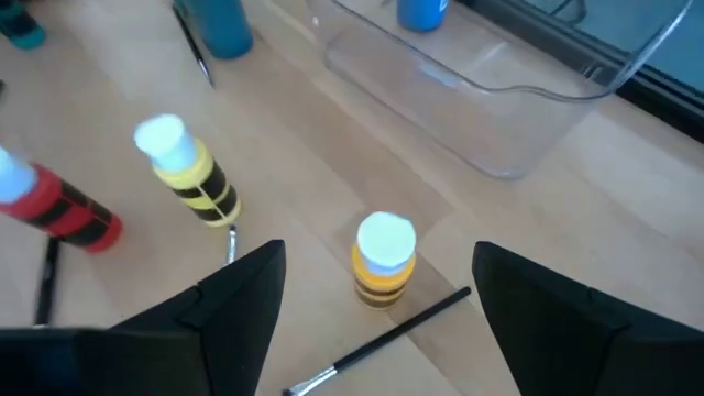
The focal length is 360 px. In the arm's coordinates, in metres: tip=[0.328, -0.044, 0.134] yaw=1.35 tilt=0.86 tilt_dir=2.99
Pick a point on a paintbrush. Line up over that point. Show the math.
Paintbrush: pixel (380, 344)
Spot straight below the gripper: (383, 326)
Gap right in the picture ≈ -0.002 m
Gap up in the picture ≈ -0.012 m
Picture right, in the arm's axes = (cos(yaw), sin(yaw)) = (cos(1.35), sin(1.35)) = (0.219, 0.976)
Picture up, in the arm's axes = (-sin(yaw), cos(yaw)) = (-0.976, 0.219)
Move = gap right · picture right + gap up · picture up = -0.002 · (0.219, 0.976) + (-0.012) · (-0.976, 0.219) = (0.011, -0.005) m
New position = tip + move = (0.328, -0.044) + (0.011, -0.005) = (0.339, -0.049) m
Length of the move = √(0.011² + (-0.005)²) = 0.012 m
Lined up before the move (within 0.02 m)? 0.012 < 0.02, so yes
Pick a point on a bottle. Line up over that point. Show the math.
Bottle: pixel (384, 260)
Spot straight below the gripper: (383, 326)
Gap right in the picture ≈ 0.001 m
Gap up in the picture ≈ 0.014 m
Picture right, in the arm's axes = (cos(yaw), sin(yaw)) = (cos(1.35), sin(1.35)) = (0.219, 0.976)
Picture up, in the arm's axes = (-sin(yaw), cos(yaw)) = (-0.976, 0.219)
Move = gap right · picture right + gap up · picture up = 0.001 · (0.219, 0.976) + 0.014 · (-0.976, 0.219) = (-0.013, 0.004) m
New position = tip + move = (0.328, -0.044) + (-0.013, 0.004) = (0.315, -0.040) m
Length of the move = √((-0.013)² + 0.004²) = 0.014 m
Lined up before the move (within 0.02 m)? 0.014 < 0.02, so yes
